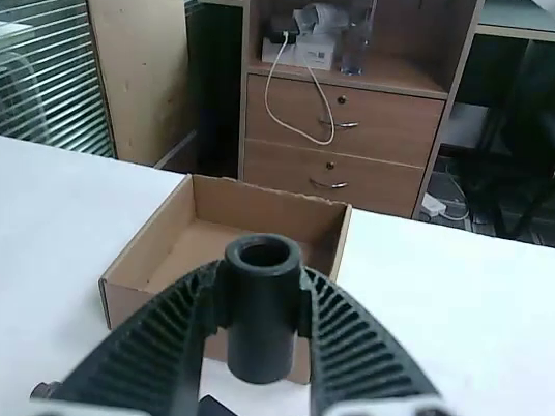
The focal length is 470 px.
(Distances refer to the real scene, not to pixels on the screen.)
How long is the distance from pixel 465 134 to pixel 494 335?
1580 mm

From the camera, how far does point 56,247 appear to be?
0.42 meters

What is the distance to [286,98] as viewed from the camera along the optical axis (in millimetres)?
1163

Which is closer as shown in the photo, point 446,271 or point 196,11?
point 446,271

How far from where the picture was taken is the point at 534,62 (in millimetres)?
1461

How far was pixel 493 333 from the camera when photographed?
1.198 feet

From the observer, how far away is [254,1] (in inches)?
43.08

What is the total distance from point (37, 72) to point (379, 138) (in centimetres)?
77.5

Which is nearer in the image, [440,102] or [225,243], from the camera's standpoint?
[225,243]

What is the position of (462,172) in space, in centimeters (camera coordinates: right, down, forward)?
(73.2, -14.2, 185.6)

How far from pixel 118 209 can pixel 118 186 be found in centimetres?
4.6

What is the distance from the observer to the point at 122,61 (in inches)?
45.68

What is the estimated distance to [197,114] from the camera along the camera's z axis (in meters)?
1.62

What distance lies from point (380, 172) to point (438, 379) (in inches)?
36.10

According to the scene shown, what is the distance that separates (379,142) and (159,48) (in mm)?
667

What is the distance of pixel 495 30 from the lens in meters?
1.21

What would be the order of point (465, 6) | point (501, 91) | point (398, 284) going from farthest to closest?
1. point (501, 91)
2. point (465, 6)
3. point (398, 284)

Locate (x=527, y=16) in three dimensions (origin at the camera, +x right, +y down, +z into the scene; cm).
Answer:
(71.0, -54.5, 133.1)

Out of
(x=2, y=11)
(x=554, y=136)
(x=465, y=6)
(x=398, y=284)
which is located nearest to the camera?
(x=398, y=284)

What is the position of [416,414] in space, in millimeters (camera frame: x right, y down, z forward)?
(23, 34, 77)

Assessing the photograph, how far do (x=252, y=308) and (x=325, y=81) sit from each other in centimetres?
104.8

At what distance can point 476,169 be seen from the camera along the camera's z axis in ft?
6.00

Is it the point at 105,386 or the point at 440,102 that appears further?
the point at 440,102
